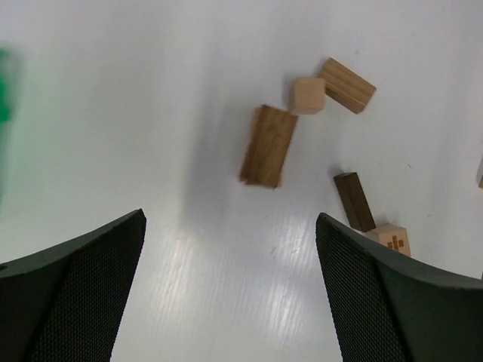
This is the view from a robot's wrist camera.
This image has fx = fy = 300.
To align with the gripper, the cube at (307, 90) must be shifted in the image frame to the left.
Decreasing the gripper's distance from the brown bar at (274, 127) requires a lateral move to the right.
